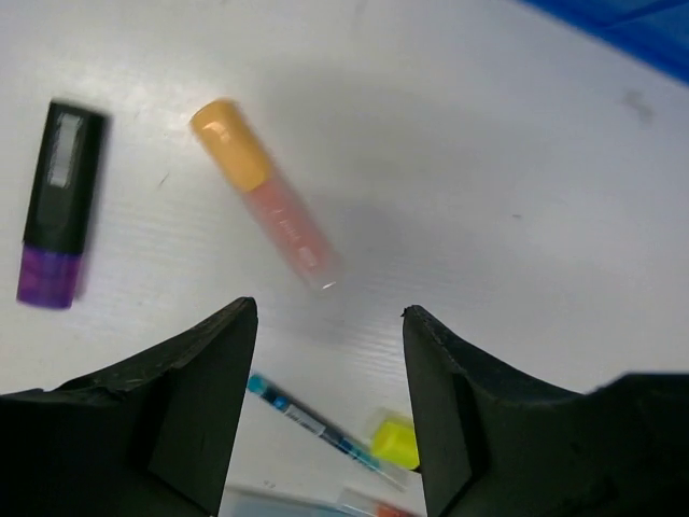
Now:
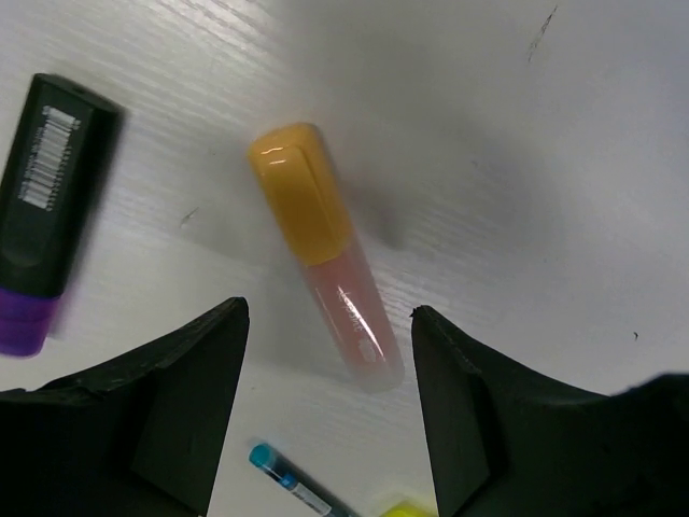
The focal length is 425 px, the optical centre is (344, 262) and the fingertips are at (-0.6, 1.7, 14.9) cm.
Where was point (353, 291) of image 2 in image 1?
[284, 209]
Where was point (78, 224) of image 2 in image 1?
[87, 198]
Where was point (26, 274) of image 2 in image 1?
[56, 237]
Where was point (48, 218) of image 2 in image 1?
[67, 193]
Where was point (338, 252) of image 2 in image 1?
[262, 176]
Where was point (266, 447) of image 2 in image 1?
[258, 377]
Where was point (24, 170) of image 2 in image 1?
[49, 162]
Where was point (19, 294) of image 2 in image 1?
[53, 252]
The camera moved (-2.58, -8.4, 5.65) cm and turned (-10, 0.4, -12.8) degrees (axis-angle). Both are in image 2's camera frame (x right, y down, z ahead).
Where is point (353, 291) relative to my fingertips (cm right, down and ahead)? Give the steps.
Same point in image 1: (284, 209)
Lens distortion: small
Corrected for the turn = (284, 209) rotated by (10, -0.4, 12.8) degrees = (301, 119)
Disparity in y = 119 - 291 = -172 px
Pixels from centre = 119 - 262 = -143 px
Depth = (focal length * move down - pixels from centre * move ahead) / disparity = (425 * (-8.4) - (-143) * 5.65) / (-172) = (-3570 - (-807.95)) / (-172) = -2762.05 / (-172) = 16.1 cm
Right of the camera = (x - centre x) * depth / focal length = (353 - 344) * 16.1 / 425 = 0.3 cm
Down from the camera = (y - centre y) * depth / focal length = (291 - 262) * 16.1 / 425 = 1.1 cm
From the fingertips = (right, down, depth) - fingertips = (0.3, 1.1, 16.1) - (-0.6, 1.7, 14.9) = (0.9, -0.6, 1.2) cm
Would closing now pinch that exact spot? maybe
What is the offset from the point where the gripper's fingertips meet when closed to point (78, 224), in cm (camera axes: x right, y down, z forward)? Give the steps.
Same point in image 1: (87, 198)
Lens distortion: small
Corrected for the turn = (87, 198) rotated by (10, -0.4, 12.8) degrees = (99, 59)
Disparity in y = 59 - 224 = -165 px
Pixels from centre = 59 - 262 = -203 px
Depth = (focal length * move down - pixels from centre * move ahead) / disparity = (425 * (-8.4) - (-203) * 5.65) / (-165) = (-3570 - (-1146.95)) / (-165) = -2423.05 / (-165) = 14.7 cm
Right of the camera ~ -9.4 cm
Down from the camera ~ -1.3 cm
From the fingertips = (right, down, depth) - fingertips = (-9.4, -1.3, 14.7) - (-0.6, 1.7, 14.9) = (-8.8, -3.0, -0.2) cm
Would closing now pinch that exact spot? no
